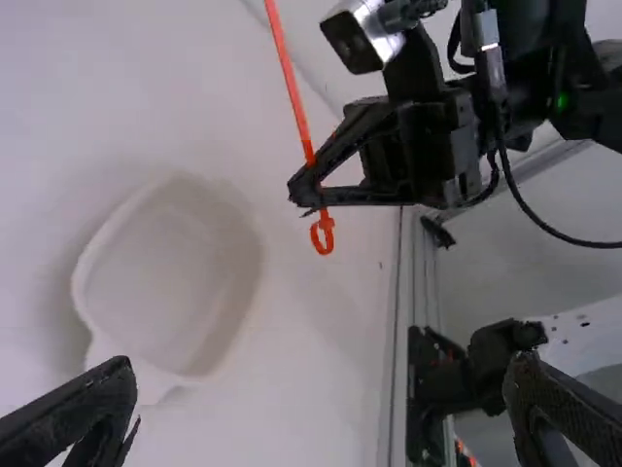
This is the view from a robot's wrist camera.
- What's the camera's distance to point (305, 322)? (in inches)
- 18.5 inches.
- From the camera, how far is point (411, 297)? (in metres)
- 0.667 metres.
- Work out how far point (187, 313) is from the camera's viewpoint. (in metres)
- 0.347 metres.
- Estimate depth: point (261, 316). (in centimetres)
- 42.0 centimetres.
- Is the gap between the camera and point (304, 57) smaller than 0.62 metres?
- No.
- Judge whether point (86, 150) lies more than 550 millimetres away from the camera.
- No.
